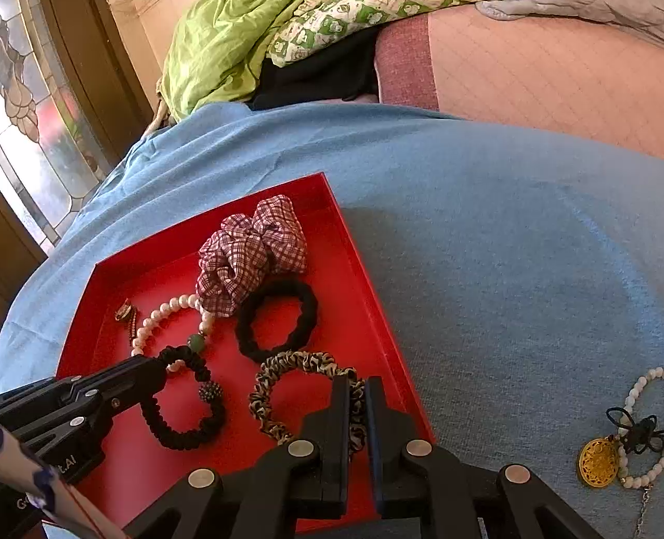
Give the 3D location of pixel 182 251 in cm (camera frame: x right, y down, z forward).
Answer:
(-13.6, -1.8, 26.7)

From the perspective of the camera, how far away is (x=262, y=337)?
7.36 inches

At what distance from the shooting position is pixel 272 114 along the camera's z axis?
0.43 meters

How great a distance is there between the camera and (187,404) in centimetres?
16.3

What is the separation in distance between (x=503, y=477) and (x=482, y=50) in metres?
0.49

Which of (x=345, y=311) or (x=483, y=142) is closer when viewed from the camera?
(x=345, y=311)

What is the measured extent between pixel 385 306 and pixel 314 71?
48.9 cm

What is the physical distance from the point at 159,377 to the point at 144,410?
0.02 meters

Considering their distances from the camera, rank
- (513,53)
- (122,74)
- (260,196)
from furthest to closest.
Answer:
(122,74), (513,53), (260,196)

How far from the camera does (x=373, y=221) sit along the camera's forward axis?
0.25 meters

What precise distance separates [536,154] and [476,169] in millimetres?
90

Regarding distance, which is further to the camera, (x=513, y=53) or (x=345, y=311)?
(x=513, y=53)

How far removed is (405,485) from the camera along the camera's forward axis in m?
0.06

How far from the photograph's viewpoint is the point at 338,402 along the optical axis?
99mm

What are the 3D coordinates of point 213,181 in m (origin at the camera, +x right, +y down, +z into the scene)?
(-0.144, -0.109, 0.361)

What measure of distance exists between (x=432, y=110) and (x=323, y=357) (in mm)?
413

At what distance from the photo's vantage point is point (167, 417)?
160mm

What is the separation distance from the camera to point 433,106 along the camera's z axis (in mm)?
420

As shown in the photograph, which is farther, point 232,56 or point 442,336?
point 232,56

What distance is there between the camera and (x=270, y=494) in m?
0.06

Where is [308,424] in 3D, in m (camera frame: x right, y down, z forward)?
(-0.008, 0.046, 0.088)

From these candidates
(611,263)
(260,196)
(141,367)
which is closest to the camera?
(141,367)

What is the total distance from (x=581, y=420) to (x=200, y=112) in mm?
668
